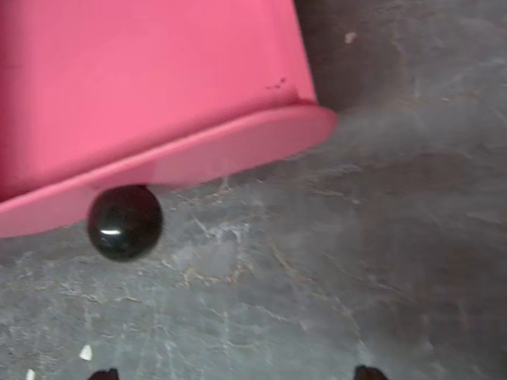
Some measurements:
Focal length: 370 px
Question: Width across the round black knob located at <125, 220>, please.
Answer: about 2.8 cm

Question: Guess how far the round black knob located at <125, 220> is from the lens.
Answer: about 14.1 cm

